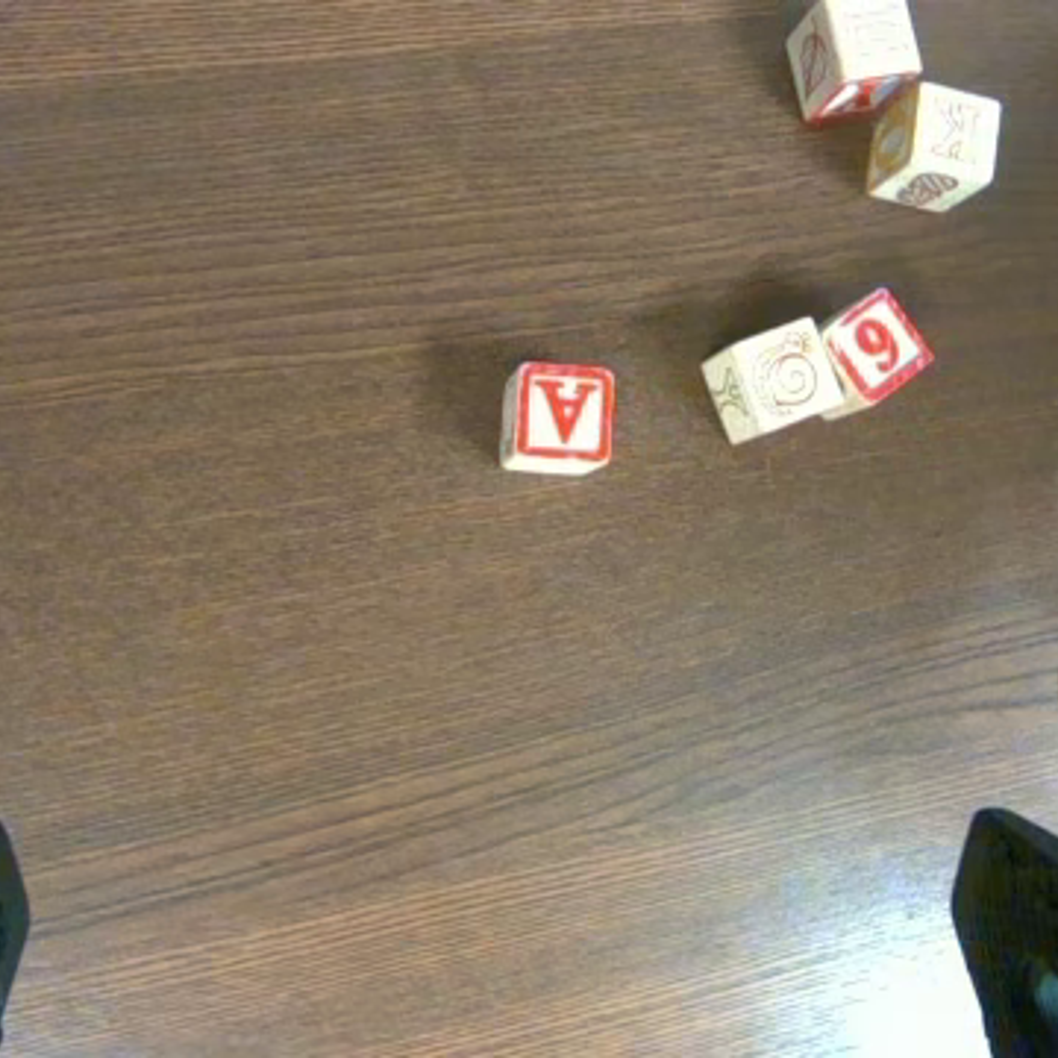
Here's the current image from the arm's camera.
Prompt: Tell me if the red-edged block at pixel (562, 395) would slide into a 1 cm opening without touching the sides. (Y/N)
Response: N.

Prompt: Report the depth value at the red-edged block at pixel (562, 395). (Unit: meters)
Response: Around 0.294 m.

